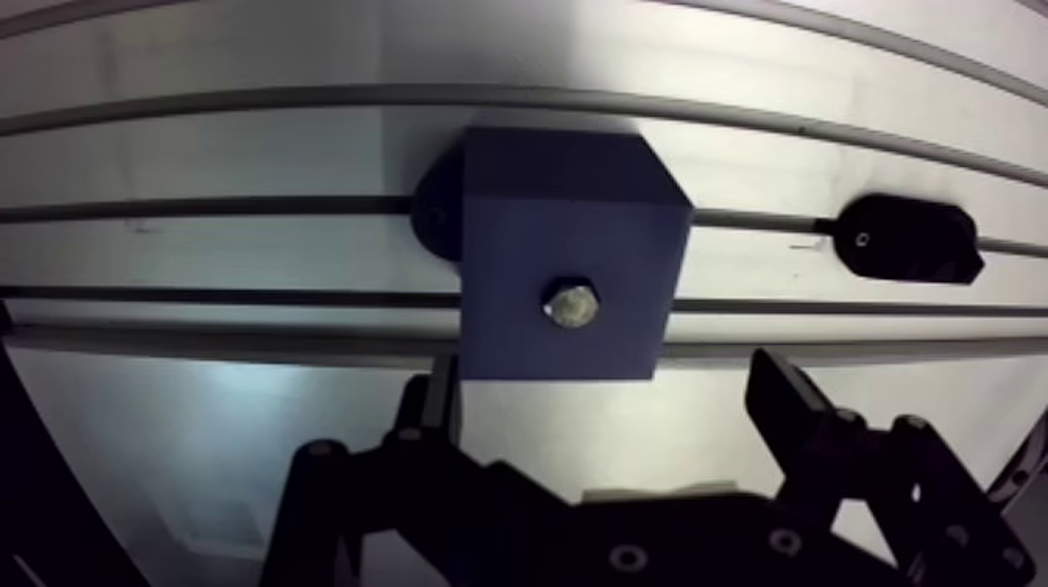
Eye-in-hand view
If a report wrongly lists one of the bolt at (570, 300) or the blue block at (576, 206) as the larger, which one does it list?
the bolt

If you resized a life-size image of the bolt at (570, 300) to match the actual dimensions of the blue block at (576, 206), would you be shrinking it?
no

